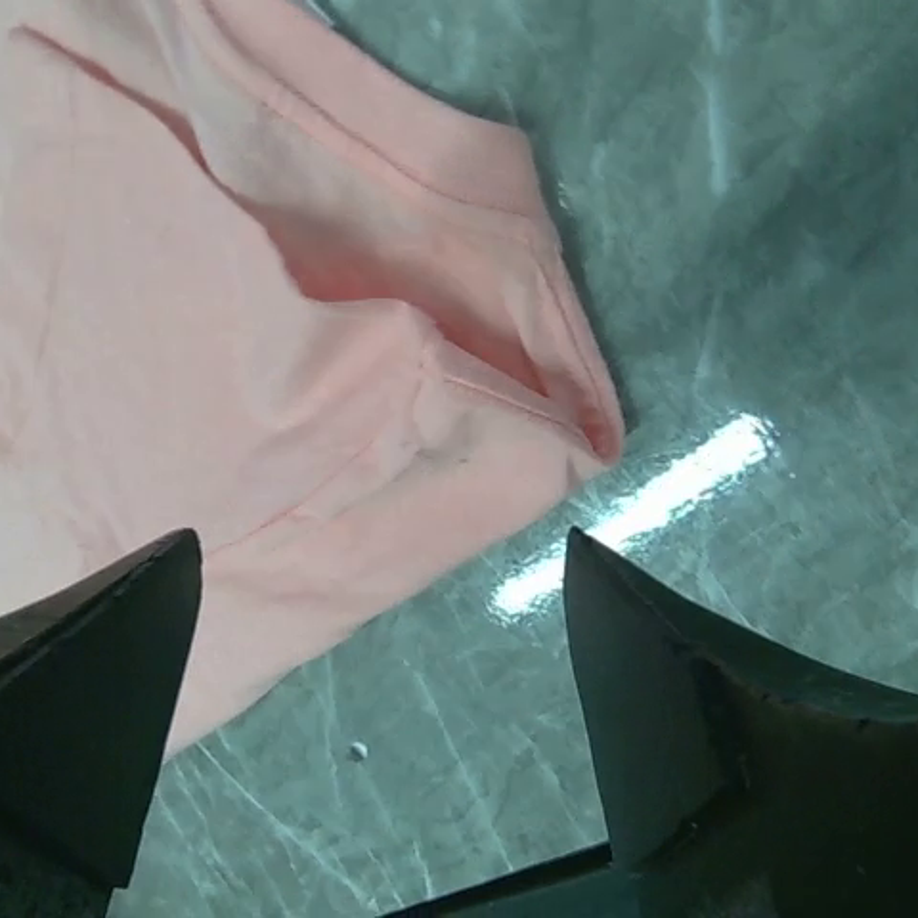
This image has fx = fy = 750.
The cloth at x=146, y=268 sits 16 cm from the gripper's fingertips.
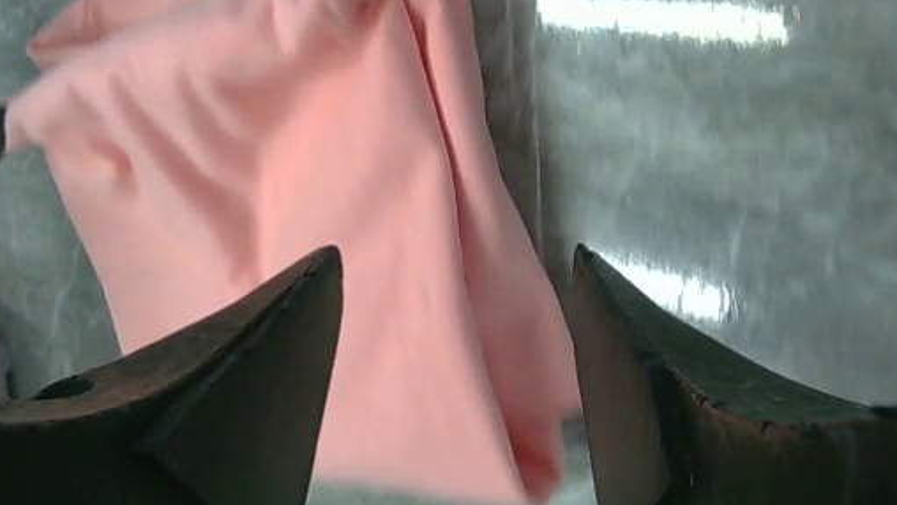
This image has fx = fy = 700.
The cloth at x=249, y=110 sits 13 cm from the gripper's fingertips.
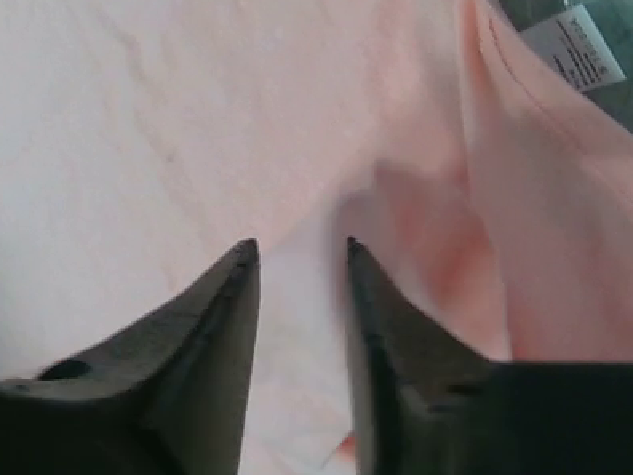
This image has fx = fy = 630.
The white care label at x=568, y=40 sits 10 cm from the gripper's fingertips.
